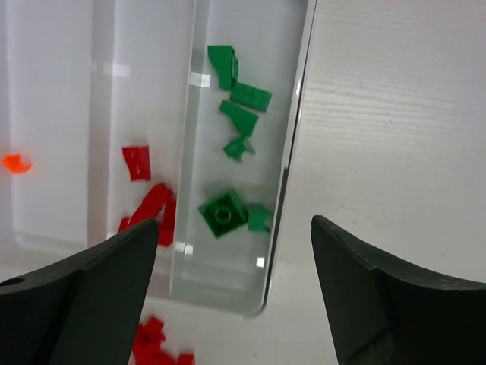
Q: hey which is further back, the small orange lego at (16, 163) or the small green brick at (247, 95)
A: The small orange lego
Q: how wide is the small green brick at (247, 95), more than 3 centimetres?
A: No
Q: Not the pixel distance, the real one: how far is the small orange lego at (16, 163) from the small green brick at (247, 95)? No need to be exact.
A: Around 23 centimetres
